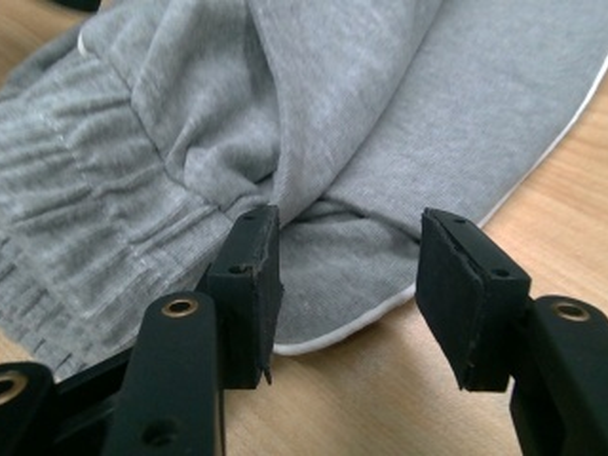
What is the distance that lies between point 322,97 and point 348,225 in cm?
4.4

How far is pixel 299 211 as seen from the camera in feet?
0.388

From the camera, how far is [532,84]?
0.166 meters

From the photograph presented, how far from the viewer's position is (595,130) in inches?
6.15

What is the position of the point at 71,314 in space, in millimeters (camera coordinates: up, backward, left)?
(-20, -98, 55)

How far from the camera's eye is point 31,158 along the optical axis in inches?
4.21

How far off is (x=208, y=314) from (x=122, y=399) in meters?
0.018

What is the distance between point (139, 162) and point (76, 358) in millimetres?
53

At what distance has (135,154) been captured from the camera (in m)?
0.117

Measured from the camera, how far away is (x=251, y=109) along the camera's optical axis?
5.11 inches

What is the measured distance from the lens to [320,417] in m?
0.110

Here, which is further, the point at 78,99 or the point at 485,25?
the point at 485,25

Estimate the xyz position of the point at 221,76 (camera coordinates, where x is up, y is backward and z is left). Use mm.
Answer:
(48, -133, 26)

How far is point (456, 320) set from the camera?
7.6 centimetres

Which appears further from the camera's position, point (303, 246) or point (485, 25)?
point (485, 25)

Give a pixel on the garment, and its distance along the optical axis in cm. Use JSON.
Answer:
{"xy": [371, 276], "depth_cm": 10.7}

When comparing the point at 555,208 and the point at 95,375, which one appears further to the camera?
the point at 555,208

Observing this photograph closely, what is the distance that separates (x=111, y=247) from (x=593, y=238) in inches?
5.73
